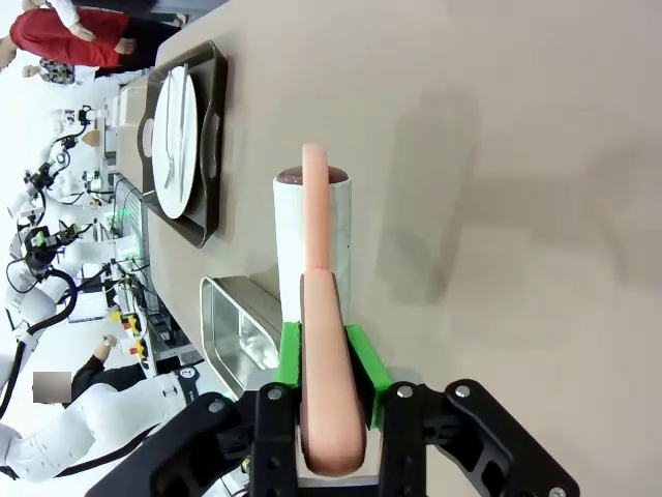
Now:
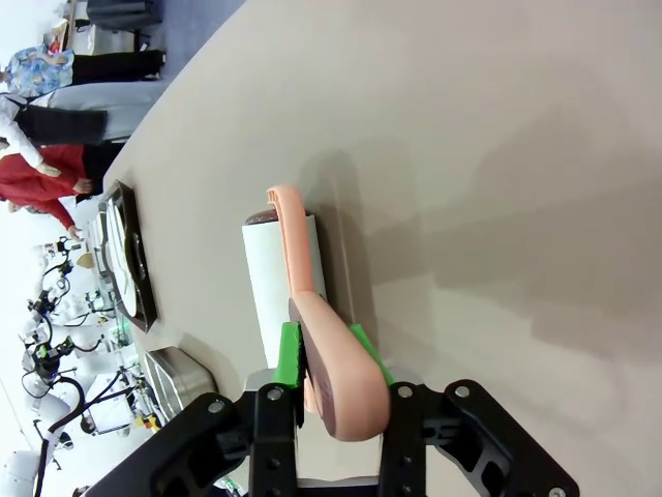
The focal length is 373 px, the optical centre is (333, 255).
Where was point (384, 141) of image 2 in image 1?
out of view
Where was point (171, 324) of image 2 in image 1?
[243, 246]
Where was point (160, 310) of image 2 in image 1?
[229, 223]
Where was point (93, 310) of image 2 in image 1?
[89, 190]
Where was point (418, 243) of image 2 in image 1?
out of view
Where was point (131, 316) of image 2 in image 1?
[169, 216]
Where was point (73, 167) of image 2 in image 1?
[111, 34]
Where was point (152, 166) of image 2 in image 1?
[296, 30]
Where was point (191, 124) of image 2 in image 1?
out of view
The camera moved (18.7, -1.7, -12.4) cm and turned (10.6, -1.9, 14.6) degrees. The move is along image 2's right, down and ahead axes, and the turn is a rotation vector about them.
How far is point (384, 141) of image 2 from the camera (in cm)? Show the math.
Same point in image 1: out of view, so can't triangulate
Estimated depth ≈ 18.3 cm
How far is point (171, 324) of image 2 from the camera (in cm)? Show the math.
Same point in image 1: (243, 246)
Lens distortion: too large to triangulate
Estimated depth ≈ 57.1 cm
